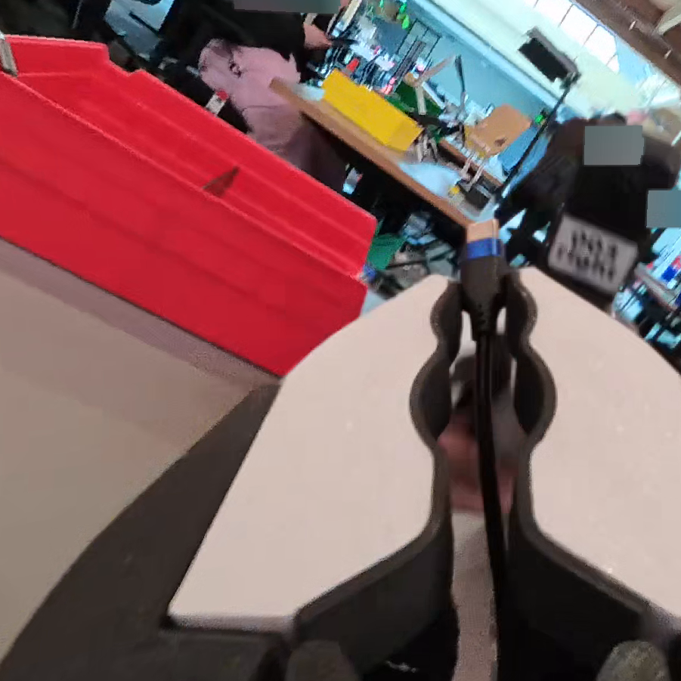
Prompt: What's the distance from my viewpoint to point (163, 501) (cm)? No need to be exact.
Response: Approximately 8 cm.

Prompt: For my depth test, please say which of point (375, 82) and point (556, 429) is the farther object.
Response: Point (375, 82), by depth.

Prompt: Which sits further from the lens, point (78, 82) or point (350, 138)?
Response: The farther one is point (350, 138).

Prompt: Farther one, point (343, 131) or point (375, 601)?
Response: Point (343, 131) is the farther one.

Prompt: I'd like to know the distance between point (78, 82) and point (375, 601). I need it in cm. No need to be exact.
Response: Around 60 cm.

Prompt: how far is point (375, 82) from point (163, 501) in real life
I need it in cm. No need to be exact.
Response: Approximately 535 cm.

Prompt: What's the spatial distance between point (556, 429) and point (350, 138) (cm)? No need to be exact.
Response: Best guess: 177 cm.

